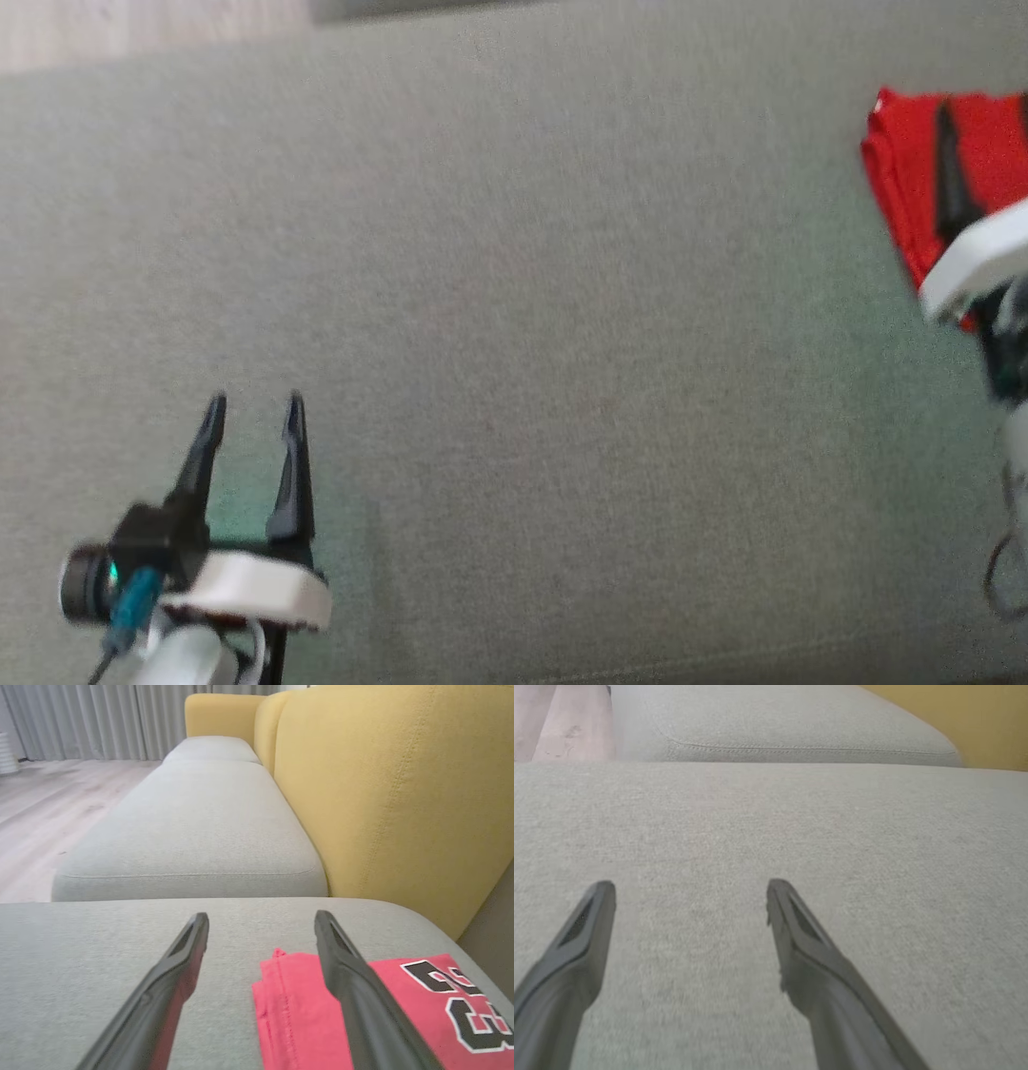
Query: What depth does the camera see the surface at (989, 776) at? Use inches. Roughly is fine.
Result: about 19 in
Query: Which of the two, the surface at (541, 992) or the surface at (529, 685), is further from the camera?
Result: the surface at (529, 685)
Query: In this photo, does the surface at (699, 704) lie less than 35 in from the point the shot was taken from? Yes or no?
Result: yes
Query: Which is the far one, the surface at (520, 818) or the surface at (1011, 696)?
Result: the surface at (1011, 696)
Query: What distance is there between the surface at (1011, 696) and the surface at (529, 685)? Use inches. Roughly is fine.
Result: about 77 in
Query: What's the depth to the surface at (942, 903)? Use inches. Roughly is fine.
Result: about 10 in
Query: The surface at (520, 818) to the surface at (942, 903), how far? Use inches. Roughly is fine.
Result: about 10 in
